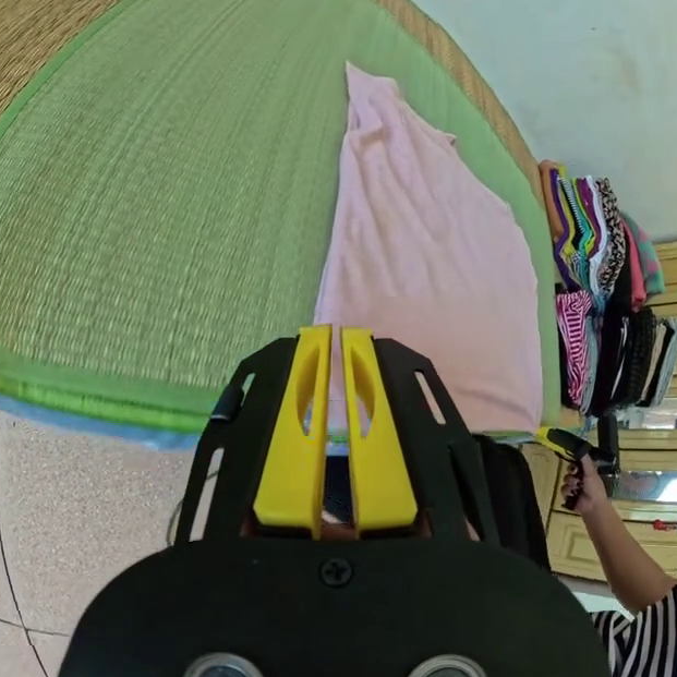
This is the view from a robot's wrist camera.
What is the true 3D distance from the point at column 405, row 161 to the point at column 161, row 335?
Roughly 0.39 m in a straight line.
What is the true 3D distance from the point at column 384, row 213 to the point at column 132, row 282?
Roughly 0.29 m in a straight line.
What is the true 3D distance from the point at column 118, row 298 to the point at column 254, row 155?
Roughly 0.18 m in a straight line.
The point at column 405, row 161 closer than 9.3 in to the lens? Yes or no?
no
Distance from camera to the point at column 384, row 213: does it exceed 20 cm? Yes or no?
yes
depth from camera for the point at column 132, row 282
Looks like 0.19 m.
